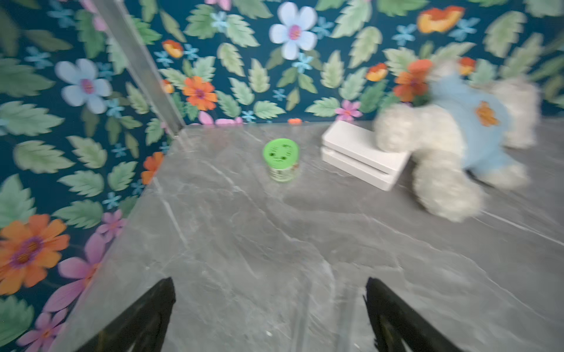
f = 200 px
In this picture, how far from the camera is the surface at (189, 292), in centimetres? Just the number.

29

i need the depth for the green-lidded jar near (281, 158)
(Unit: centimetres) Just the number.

37

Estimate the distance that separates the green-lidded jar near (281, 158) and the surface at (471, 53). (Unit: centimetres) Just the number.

41

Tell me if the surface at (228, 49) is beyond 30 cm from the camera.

yes

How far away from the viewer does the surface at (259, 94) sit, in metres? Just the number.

0.49

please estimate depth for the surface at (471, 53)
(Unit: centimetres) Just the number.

37

